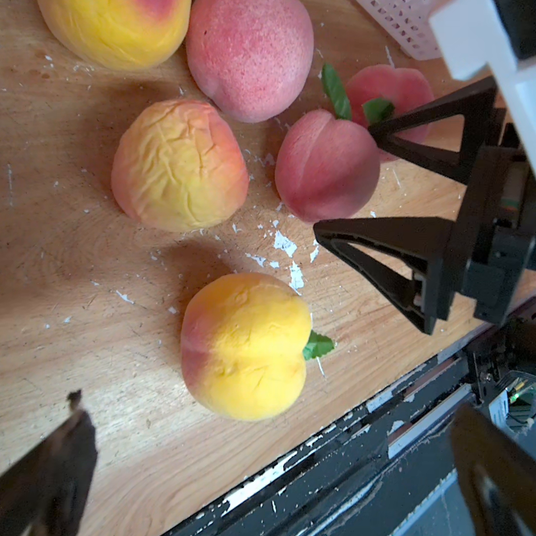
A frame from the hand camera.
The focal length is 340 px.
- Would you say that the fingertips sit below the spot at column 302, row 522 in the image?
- No.
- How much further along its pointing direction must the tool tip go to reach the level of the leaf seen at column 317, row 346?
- 0.099 m.
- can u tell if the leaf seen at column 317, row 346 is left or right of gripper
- Right.
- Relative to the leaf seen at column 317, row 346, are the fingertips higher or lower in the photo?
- Lower.
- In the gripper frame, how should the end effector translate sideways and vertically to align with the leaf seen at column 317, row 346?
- Right by 0.035 m, then down by 0.068 m.
